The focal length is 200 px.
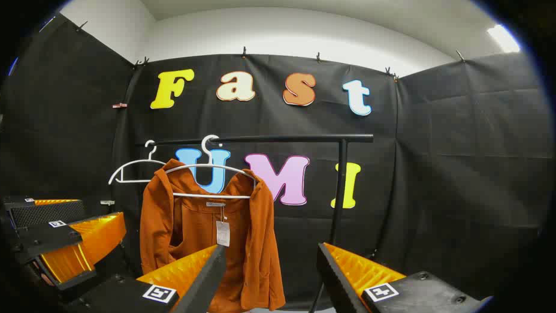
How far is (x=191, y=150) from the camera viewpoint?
1005mm

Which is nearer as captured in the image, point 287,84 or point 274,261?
point 274,261

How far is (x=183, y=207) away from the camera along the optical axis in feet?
1.616

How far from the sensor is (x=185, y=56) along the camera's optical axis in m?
1.106

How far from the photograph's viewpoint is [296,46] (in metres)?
1.261

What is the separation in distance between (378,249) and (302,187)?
749 millimetres

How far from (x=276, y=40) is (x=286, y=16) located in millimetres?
457

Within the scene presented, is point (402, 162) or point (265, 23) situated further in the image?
point (265, 23)

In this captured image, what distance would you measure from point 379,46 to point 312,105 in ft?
3.687

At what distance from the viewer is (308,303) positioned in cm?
97.8

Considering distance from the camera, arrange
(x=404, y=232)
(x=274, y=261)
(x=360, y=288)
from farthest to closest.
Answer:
(x=404, y=232) → (x=274, y=261) → (x=360, y=288)

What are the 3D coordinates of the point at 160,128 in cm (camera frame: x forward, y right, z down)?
(99.8, -71.3, -19.8)

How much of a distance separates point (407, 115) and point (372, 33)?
1116 millimetres

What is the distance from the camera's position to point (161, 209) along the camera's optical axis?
1.431 ft

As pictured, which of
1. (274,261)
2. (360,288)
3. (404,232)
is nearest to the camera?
(360,288)

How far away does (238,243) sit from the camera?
55.1 cm

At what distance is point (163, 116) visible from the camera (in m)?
1.008

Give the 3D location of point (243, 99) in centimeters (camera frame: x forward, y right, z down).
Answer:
(110.7, -20.7, -39.6)

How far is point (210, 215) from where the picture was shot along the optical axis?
538 mm

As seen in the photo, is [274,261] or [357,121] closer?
[274,261]

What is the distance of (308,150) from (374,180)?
0.476 meters

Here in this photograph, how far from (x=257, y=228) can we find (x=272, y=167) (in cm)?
53.9

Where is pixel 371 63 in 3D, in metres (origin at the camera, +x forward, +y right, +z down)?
(1.291, 0.783, -0.886)
